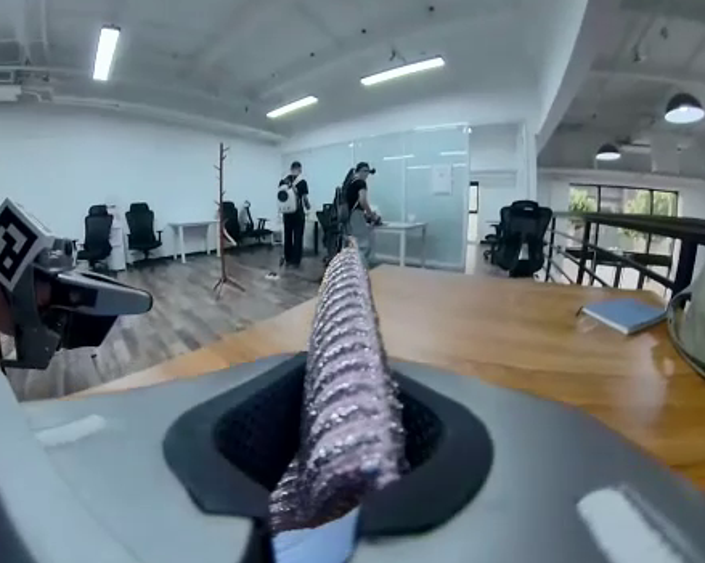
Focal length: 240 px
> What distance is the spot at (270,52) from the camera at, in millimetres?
2601 mm.
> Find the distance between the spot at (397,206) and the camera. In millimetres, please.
4101 mm.
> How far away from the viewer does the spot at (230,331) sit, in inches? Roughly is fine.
75 in.
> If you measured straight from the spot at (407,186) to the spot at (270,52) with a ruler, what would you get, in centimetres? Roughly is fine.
320 cm.
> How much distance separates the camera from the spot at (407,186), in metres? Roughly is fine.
3.93 m.
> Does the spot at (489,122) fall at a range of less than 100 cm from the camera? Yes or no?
No.
